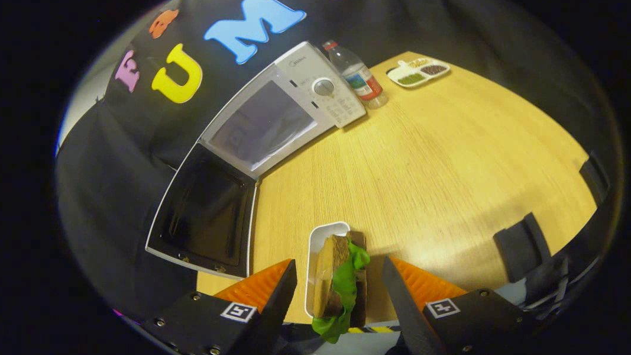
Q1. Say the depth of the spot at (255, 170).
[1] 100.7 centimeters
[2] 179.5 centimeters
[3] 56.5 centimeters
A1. 3

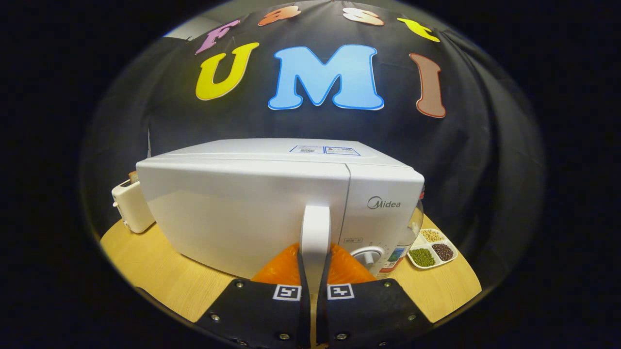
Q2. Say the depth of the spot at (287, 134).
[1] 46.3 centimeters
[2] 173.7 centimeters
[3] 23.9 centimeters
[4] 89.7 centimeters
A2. 1

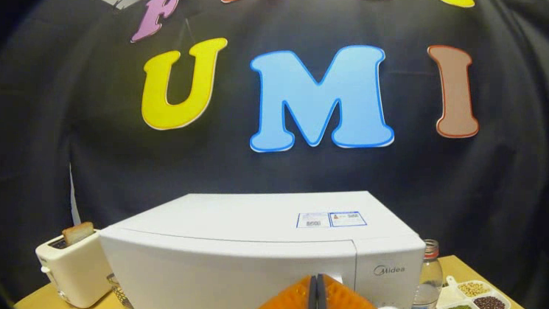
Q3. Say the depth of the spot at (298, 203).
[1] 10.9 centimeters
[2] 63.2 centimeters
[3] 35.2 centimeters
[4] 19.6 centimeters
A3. 3

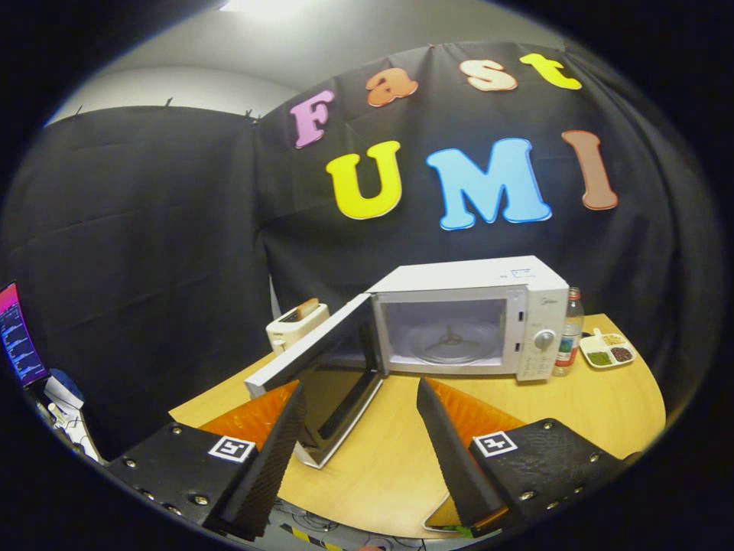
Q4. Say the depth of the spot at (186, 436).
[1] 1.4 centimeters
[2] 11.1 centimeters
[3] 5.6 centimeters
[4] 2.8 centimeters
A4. 3

